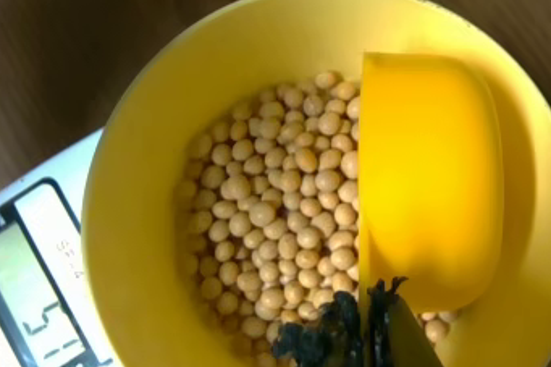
The bowl at column 298, row 29 right of the gripper? Write 1 for yes and 0 for no. -> 0
For the fingers to point straight at the scoop at column 430, row 183, how much horizontal and vertical travel is needed? -> right: 1.8 centimetres, up: 1.8 centimetres
If the hand keeps moving straight where it points, how far until the fingertips are level with the scale at column 0, row 269? -> 7.6 centimetres
Tell me whether the hand should shift up or down, as the wrist camera sees it, to point at the bowl at column 298, row 29. -> up
